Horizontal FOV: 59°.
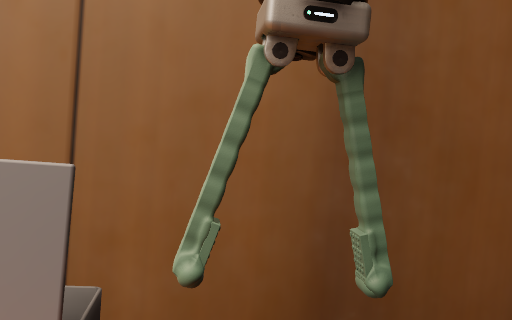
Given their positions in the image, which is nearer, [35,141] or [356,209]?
[356,209]

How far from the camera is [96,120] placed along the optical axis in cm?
60.6

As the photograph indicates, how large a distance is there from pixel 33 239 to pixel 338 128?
0.480 m

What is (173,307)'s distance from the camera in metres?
0.635

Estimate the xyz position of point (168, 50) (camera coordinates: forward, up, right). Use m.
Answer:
(0.614, 0.148, -0.119)

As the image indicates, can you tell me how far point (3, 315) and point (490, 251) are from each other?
67.9 cm

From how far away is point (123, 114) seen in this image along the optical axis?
24.03 inches

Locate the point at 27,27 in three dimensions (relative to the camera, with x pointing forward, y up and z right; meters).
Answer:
(0.587, 0.172, -0.296)

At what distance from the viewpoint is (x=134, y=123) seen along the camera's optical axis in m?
0.613

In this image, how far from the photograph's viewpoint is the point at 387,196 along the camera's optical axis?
67.2cm

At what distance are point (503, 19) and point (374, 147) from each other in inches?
10.94

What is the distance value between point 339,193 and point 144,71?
32.4 cm

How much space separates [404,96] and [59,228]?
545 mm

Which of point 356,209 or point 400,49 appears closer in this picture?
point 356,209

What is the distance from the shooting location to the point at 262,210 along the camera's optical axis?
25.41 inches

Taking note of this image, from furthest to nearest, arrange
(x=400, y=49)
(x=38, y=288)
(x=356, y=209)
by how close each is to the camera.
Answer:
(x=400, y=49)
(x=356, y=209)
(x=38, y=288)

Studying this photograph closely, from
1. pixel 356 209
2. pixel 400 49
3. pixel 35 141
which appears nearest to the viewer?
pixel 356 209

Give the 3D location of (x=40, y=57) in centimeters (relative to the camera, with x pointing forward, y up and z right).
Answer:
(59.1, 13.4, -28.1)

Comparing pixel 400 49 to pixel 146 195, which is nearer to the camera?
pixel 146 195

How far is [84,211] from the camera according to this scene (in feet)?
2.001

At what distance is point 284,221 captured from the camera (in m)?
0.651

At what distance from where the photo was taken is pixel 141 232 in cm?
62.3

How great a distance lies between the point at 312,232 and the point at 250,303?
0.135 meters
